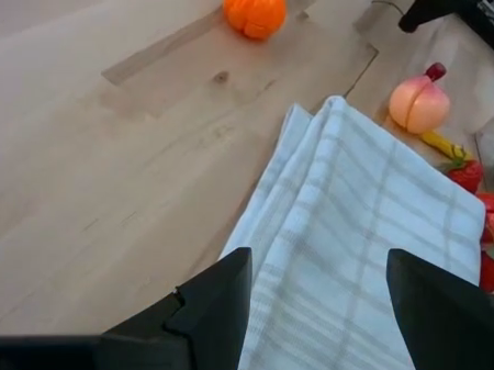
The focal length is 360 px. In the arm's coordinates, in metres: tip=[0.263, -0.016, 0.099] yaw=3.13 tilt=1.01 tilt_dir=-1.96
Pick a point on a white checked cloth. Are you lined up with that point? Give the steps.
White checked cloth: pixel (352, 199)
Going straight down, the gripper lands at: (208, 328)
Error right in the picture ≈ 0.075 m
Error up in the picture ≈ 0.083 m
Picture right, in the arm's axes = (cos(yaw), sin(yaw)) = (cos(3.13), sin(3.13)) = (-1.000, 0.012)
Picture up, in the arm's axes = (-sin(yaw), cos(yaw)) = (-0.012, -1.000)
Move = error right × picture right + error up × picture up = 0.075 × (-1.000, 0.012) + 0.083 × (-0.012, -1.000) = (-0.076, -0.082) m
Target = tip + move = (0.263, -0.016) + (-0.076, -0.082) = (0.187, -0.098) m
Distance to move = √((-0.076)² + (-0.082)²) = 0.112 m
Lined up (within 0.02 m)? 0.112 ≥ 0.02, so no
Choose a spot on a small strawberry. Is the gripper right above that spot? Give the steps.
Small strawberry: pixel (462, 170)
Going straight down, the gripper lands at: (208, 328)
Error right in the picture ≈ 0.214 m
Error up in the picture ≈ 0.158 m
Picture right, in the arm's axes = (cos(yaw), sin(yaw)) = (cos(3.13), sin(3.13)) = (-1.000, 0.012)
Picture up, in the arm's axes = (-sin(yaw), cos(yaw)) = (-0.012, -1.000)
Move = error right × picture right + error up × picture up = 0.214 × (-1.000, 0.012) + 0.158 × (-0.012, -1.000) = (-0.216, -0.155) m
Target = tip + move = (0.263, -0.016) + (-0.216, -0.155) = (0.047, -0.171) m
Distance to move = √((-0.216)² + (-0.155)²) = 0.266 m
Lined up (within 0.02 m)? 0.266 ≥ 0.02, so no
